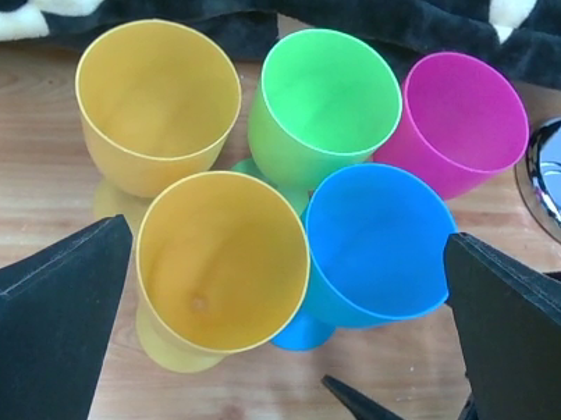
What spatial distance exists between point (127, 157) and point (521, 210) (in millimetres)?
395

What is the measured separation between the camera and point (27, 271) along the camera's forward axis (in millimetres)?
104

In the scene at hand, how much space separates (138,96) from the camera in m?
0.335

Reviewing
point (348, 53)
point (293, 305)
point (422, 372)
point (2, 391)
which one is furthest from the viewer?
point (422, 372)

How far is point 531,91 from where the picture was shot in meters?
0.573

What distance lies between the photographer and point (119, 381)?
0.376m

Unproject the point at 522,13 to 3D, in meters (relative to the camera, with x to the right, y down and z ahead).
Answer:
(0.180, -0.146, 0.389)

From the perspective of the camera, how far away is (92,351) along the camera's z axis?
0.128m

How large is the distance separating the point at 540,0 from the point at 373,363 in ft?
0.982

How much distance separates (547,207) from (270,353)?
29.4cm

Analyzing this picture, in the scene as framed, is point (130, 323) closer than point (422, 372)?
Yes

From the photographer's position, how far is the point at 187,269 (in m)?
0.331

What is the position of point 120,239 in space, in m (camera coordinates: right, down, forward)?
(-0.042, 0.008, 0.145)

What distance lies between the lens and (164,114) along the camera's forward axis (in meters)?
0.350

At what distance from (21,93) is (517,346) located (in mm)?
427

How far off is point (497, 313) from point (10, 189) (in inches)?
14.92

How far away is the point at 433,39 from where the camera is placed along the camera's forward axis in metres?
0.394

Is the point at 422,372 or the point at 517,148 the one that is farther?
the point at 422,372

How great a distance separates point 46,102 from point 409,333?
0.345m

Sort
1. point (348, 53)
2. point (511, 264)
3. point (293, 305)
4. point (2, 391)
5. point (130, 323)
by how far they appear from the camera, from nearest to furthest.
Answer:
point (2, 391)
point (511, 264)
point (293, 305)
point (348, 53)
point (130, 323)

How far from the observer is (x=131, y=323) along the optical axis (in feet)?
1.281

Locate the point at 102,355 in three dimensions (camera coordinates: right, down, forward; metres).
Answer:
(-0.043, 0.035, 0.135)
